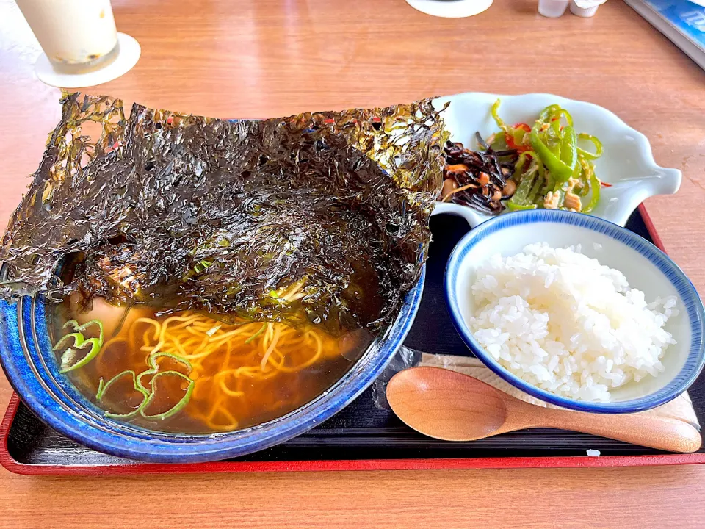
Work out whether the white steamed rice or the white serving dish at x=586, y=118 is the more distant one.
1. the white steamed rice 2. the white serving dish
2
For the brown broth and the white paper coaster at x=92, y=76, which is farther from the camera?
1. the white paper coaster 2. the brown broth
1
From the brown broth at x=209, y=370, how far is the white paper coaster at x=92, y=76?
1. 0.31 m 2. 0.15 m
1
